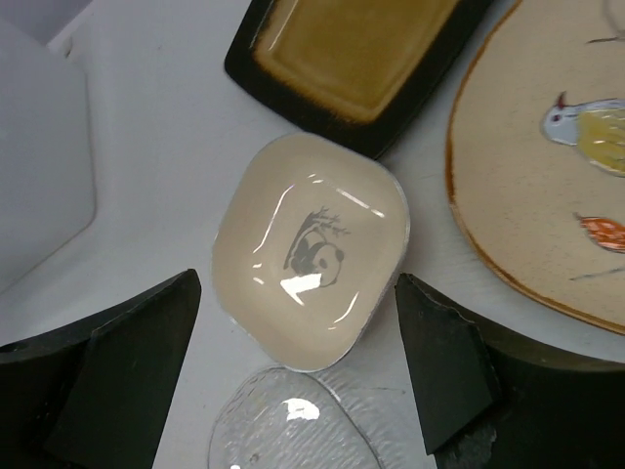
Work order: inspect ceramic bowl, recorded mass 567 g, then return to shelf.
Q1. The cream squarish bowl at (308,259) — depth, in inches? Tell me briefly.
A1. That's 11.4 inches.

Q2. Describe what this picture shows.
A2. A dark two-fingered gripper is above a pale surface holding a cream bowl with a grey panda design, a dark-rimmed brown dish, a plate painted with birds and a clear glass dish.

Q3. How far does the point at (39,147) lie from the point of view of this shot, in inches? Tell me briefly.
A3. Close to 17.0 inches.

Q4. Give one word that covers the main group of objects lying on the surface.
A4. Dishware

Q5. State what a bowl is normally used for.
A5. Holding food

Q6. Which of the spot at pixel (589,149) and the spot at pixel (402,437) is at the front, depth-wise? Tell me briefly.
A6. Should be the spot at pixel (589,149).

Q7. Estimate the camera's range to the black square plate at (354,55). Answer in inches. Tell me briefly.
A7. It's roughly 11.1 inches from the lens.

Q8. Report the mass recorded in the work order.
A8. The recorded mass is 567 g.

